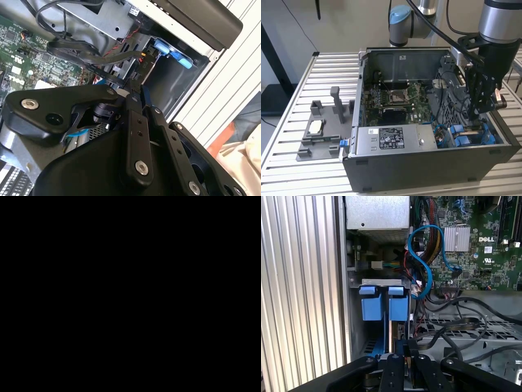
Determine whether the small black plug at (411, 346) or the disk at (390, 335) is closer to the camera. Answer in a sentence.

The small black plug is nearer.

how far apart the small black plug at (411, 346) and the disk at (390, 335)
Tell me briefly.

About 61 millimeters apart.

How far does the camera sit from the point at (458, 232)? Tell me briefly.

279 millimeters, roughly.

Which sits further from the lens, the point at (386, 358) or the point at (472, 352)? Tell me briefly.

Looks like the point at (472, 352).

